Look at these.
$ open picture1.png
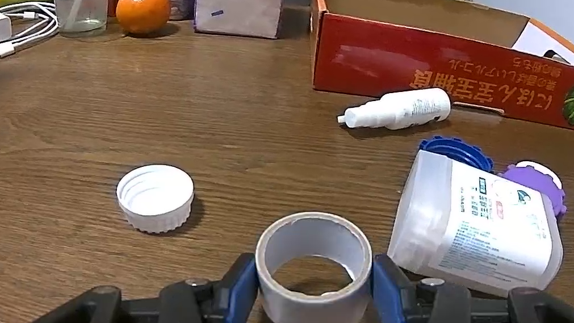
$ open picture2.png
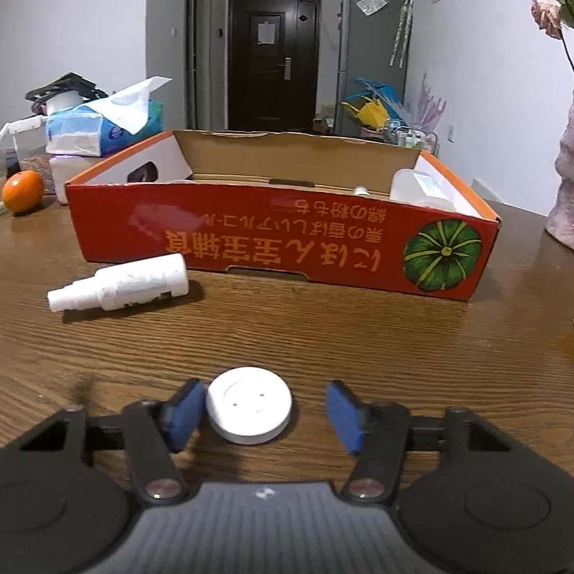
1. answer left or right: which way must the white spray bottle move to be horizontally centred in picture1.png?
Left.
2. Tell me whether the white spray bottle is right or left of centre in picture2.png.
Left.
